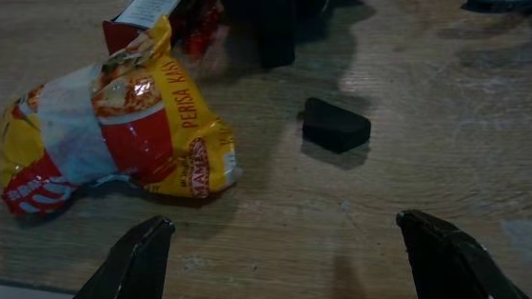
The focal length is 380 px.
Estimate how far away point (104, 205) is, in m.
0.178
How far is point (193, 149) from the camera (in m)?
0.158
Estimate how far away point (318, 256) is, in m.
0.149
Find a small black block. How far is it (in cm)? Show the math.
Location: (335, 124)
Opposite edges: (302, 116), (366, 141)
Size in pixels = sqrt((366 - 302)^2 + (141 - 116)^2) = 69 px
Physical size ≈ 3.1 cm
Depth = focal length * physical size / size in pixels = 380 * 3.1 / 69 = 17.1 cm
